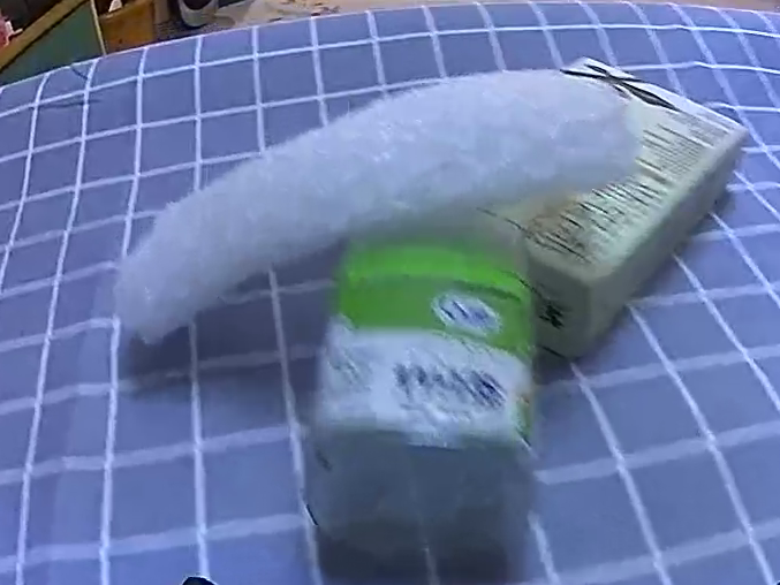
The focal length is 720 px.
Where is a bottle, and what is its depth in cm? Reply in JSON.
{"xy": [422, 412], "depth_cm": 12.6}
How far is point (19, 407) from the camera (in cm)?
17.7
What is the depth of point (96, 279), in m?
0.210
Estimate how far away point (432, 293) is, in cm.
14.4
